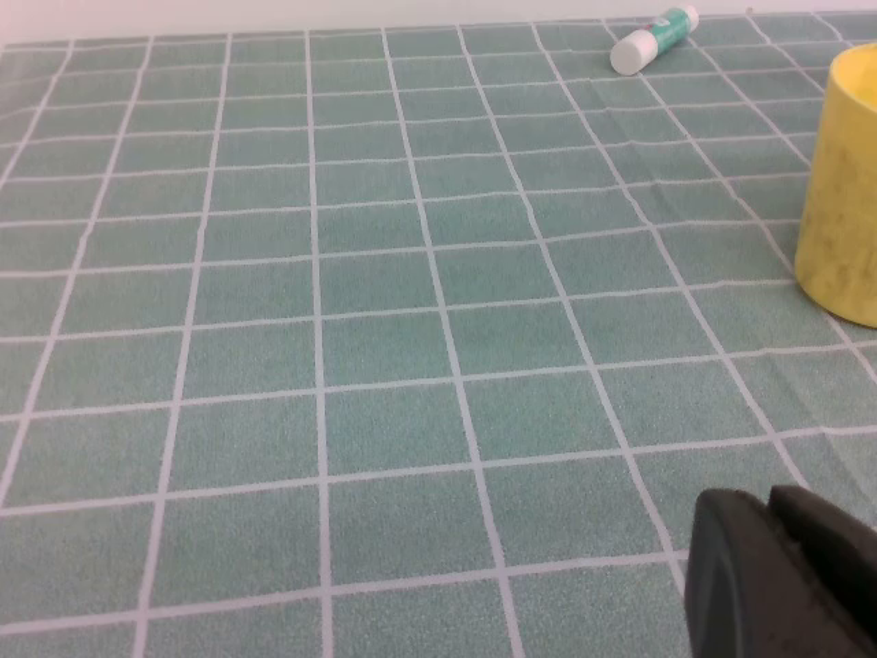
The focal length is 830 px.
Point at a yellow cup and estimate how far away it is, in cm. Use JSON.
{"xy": [836, 259], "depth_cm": 30.4}
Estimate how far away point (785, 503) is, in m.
0.107
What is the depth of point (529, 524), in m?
0.245
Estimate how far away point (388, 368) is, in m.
0.297
